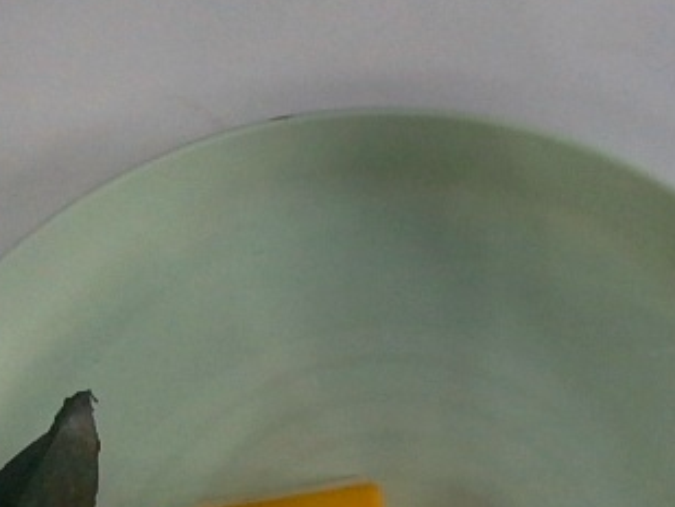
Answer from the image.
Compute the depth of the spot at pixel 424,401 in camera coordinates.
=> Roughly 156 mm.
Compute the depth of the spot at pixel 619,60 in camera coordinates.
=> Roughly 176 mm.
Compute the depth of the spot at pixel 25,481 in camera coordinates.
=> Roughly 86 mm.
Compute the depth of the spot at pixel 204,368 in camera coordinates.
=> Roughly 155 mm.
